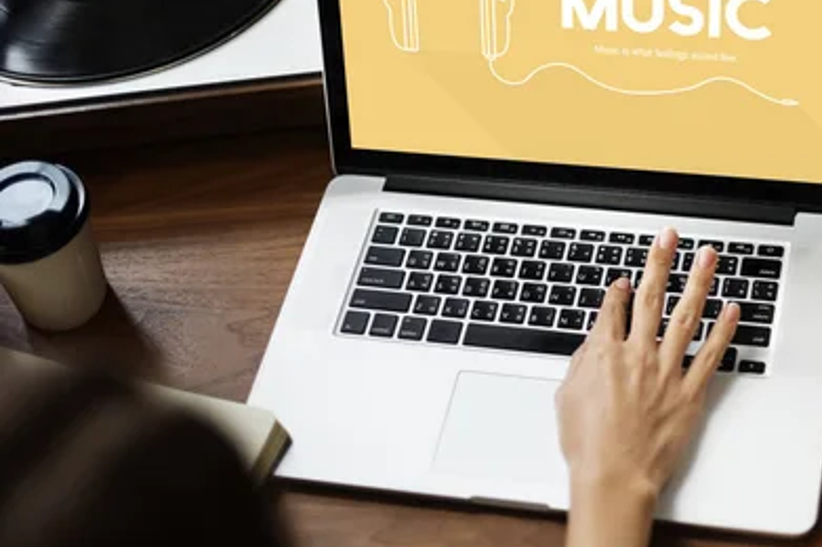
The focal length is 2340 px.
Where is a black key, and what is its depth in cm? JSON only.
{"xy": [522, 339], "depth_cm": 144.9}
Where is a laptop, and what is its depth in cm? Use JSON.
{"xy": [572, 163], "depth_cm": 150.9}
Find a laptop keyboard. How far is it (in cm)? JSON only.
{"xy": [543, 285], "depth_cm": 147.5}
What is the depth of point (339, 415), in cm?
142.3
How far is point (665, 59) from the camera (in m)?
1.48
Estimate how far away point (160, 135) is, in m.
1.59
